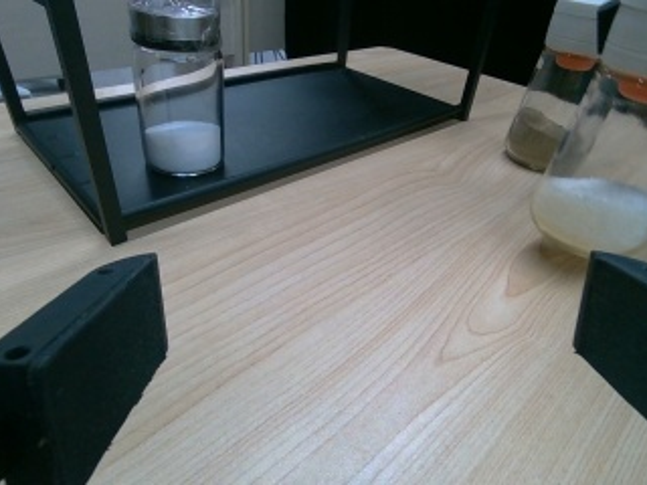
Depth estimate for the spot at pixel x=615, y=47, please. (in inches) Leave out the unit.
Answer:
8.6
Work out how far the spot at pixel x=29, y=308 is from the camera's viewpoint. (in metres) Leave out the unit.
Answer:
0.220
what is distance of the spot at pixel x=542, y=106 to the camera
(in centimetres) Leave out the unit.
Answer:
37.4
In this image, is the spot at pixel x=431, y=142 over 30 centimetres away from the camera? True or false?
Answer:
true
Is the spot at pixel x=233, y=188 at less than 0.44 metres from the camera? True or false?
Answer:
true
